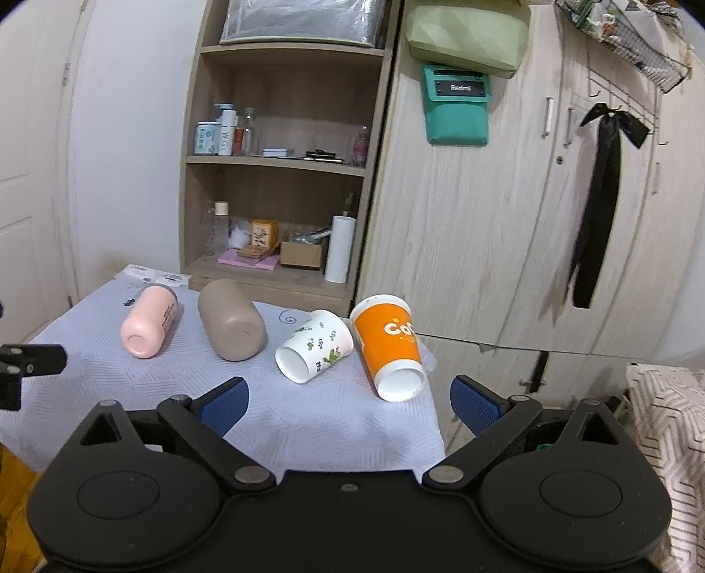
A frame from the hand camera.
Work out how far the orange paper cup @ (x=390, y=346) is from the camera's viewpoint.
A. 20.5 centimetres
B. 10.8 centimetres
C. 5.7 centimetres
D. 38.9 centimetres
D
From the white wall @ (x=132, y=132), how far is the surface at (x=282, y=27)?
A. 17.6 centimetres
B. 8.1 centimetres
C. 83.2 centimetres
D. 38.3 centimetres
C
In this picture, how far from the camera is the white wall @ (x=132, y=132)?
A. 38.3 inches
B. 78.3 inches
A
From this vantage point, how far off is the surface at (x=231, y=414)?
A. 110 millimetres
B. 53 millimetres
A
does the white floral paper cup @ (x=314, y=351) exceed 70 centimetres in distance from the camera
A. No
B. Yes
A
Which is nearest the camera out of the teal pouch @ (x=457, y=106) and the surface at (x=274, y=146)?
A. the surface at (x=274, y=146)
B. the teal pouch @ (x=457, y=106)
B
